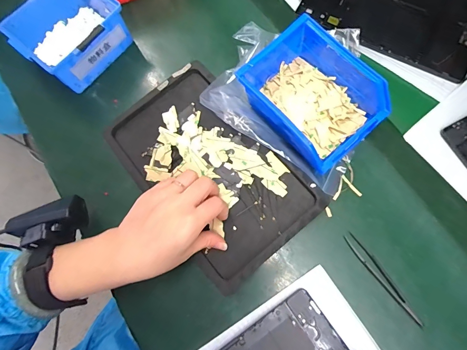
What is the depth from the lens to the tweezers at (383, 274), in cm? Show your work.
Edges: (345, 235), (423, 324)
Real span across the view ≈ 12.9 cm
Span in pixels = √((423 − 345)² + (324 − 235)²) = 118 px
Focal length ≈ 310 px
Depth = focal length × real span / span in pixels = 310 × 12.9 / 118 = 33.9 cm
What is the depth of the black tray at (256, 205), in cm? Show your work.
Edges: (141, 98), (279, 249)
Real span across the view ≈ 24.7 cm
Span in pixels = √((279 − 141)² + (249 − 98)²) = 205 px
Depth = focal length × real span / span in pixels = 310 × 24.7 / 205 = 37.4 cm
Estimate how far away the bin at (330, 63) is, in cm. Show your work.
Edges: (269, 43), (364, 138)
Real span across the view ≈ 15.5 cm
Span in pixels = √((364 − 269)² + (138 − 43)²) = 134 px
Depth = focal length × real span / span in pixels = 310 × 15.5 / 134 = 35.9 cm
